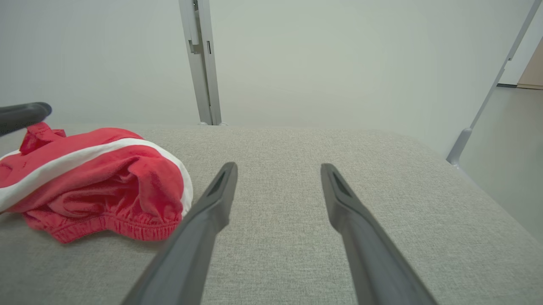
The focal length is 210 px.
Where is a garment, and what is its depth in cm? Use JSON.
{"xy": [95, 181], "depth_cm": 16.7}
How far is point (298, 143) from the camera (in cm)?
37.4
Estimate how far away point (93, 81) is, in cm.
65.7
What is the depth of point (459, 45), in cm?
61.8
